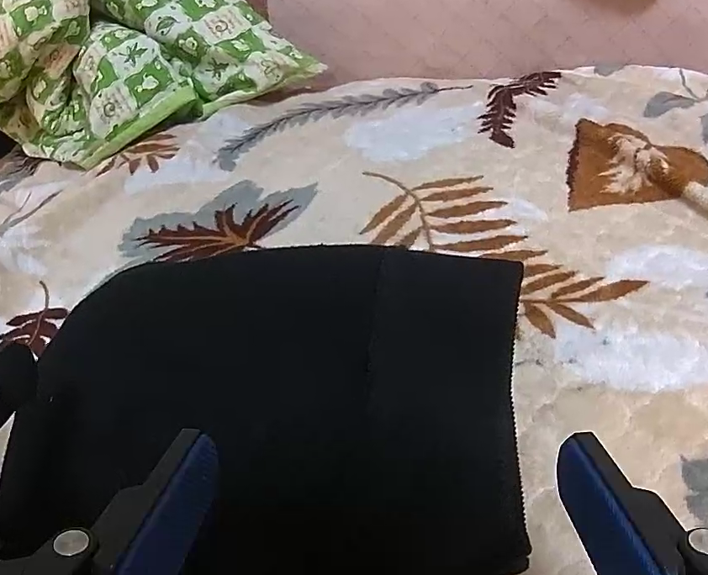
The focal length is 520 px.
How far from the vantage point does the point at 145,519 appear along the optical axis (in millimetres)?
78

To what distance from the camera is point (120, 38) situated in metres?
0.455

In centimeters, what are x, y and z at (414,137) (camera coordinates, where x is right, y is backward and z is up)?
(4.8, -40.1, 12.0)

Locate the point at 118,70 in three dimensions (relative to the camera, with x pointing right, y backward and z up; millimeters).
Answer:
(-237, -448, 217)

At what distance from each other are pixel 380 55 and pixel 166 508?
54.2cm

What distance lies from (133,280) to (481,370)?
0.483 feet

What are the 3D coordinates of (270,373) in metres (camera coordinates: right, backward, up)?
(-0.029, -0.174, -0.029)

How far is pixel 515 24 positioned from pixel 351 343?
1.507 ft

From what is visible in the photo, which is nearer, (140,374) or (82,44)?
(140,374)

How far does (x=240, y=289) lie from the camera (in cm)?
19.5

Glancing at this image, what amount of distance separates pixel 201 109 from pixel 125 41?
114 mm

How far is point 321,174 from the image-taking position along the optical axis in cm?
38.2

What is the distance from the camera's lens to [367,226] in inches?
12.97

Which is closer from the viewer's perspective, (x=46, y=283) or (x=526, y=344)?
(x=526, y=344)

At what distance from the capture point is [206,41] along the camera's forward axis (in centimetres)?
46.4

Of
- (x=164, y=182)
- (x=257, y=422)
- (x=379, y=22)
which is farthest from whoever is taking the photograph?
(x=379, y=22)

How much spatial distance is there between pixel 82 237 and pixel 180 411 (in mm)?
278

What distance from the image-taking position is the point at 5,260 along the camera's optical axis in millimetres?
339

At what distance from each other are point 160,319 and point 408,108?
33.3 cm

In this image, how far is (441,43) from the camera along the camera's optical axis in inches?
20.13

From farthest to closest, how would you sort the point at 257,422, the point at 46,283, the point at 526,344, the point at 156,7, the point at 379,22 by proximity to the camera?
1. the point at 379,22
2. the point at 156,7
3. the point at 46,283
4. the point at 526,344
5. the point at 257,422

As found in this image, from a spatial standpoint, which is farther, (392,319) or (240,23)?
(240,23)

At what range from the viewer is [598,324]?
0.238 m
